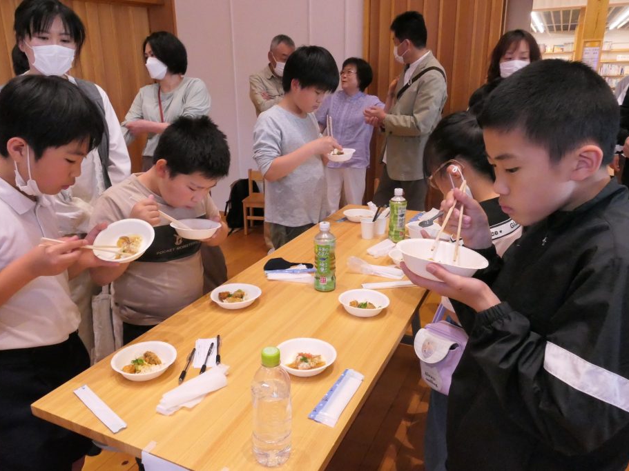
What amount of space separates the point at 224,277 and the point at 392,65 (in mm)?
3142

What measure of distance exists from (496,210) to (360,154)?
2594mm

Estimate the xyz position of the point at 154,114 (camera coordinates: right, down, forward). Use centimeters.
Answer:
(-114, -86, 321)

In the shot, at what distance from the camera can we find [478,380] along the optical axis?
106 cm

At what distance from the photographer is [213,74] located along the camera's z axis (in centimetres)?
524

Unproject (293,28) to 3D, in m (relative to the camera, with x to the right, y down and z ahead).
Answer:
(-0.22, -2.12, 4.67)

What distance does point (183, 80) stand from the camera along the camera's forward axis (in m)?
3.25

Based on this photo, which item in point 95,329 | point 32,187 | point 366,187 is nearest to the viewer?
point 32,187

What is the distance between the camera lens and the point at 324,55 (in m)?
2.16

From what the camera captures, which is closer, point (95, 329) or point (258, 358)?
point (258, 358)

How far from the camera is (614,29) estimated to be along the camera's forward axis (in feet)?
30.0

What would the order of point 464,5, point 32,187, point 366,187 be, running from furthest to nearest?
point 366,187 → point 464,5 → point 32,187

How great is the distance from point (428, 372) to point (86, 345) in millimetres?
1231

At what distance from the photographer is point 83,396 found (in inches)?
43.2

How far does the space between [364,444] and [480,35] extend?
3517mm

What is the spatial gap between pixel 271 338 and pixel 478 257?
0.64 meters

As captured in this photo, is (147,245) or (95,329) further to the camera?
(95,329)

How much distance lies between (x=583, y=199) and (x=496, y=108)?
0.83 feet

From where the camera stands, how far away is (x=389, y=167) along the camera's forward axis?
3.48 meters

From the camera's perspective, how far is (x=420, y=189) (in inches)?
138

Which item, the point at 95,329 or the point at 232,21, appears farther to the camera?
the point at 232,21

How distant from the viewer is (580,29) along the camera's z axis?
440 cm

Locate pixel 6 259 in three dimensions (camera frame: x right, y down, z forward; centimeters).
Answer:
(-79, 6, 114)
